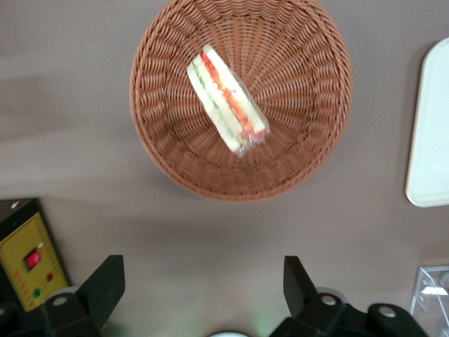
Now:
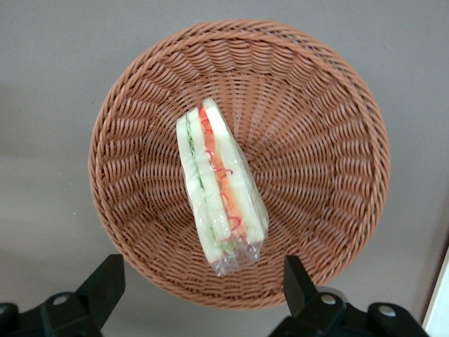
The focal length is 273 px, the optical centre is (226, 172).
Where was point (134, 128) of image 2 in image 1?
[156, 82]
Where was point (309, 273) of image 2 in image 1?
[308, 161]
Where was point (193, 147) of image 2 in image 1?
[203, 82]
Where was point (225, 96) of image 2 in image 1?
[218, 41]
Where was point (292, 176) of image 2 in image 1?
[281, 92]
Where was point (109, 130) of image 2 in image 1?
[141, 86]
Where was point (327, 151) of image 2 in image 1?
[304, 66]
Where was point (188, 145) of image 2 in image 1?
[199, 82]
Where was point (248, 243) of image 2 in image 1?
[255, 132]
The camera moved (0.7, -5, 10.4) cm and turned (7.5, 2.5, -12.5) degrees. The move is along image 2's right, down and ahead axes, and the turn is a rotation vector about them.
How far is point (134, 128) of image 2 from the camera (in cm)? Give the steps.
Match in image 1: (156, 82)
Lens distortion: small
With the camera's turn undone = (156, 82) rotated by (-7.5, -2.5, 12.5) degrees = (163, 105)
Shift in x = 163 - 134 = 29 px
Pixels from centre = 163 - 226 = -63 px
Depth = (focal length × move right - pixels from centre × move ahead) / shift = (273 × 0.7 - (-63) × 10.4) / 29 = (191.1 - (-655.2)) / 29 = 846.3 / 29 = 29.2 cm
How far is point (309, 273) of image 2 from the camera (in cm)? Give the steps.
Match in image 1: (308, 161)
Lens distortion: small
With the camera's turn undone = (308, 161) rotated by (-7.5, -2.5, 12.5) degrees = (292, 213)
Shift in y = 213 - 273 = -60 px
Pixels from centre = 213 - 172 = 41 px
Depth = (focal length × move down - pixels from centre × move ahead) / shift = (273 × (-5) - 41 × 10.4) / (-60) = (-1365 - 426.4) / (-60) = -1791.4 / (-60) = 29.9 cm
